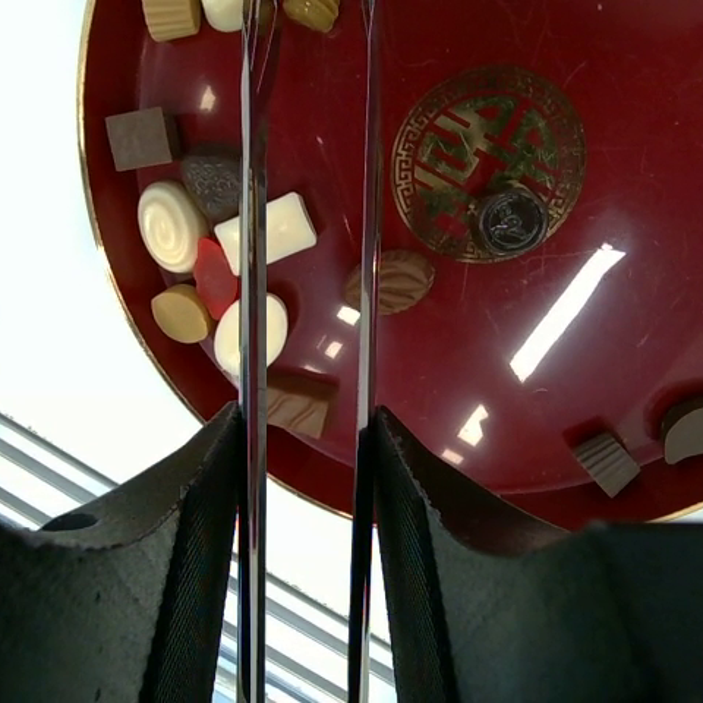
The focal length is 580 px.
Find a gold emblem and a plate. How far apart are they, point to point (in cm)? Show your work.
Gold emblem: at (495, 125), depth ~ 20.6 cm
Plate: at (631, 113), depth ~ 19.7 cm
Difference across the image ~ 4.5 cm
Depth difference = 20.6 - 19.7 = 0.9 cm
Distance = sqrt(difference across the image**2 + depth difference**2) = sqrt(4.5**2 + 0.9**2) = 4.6 cm
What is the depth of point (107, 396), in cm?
28.1
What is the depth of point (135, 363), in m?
0.272
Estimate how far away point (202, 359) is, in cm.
25.2
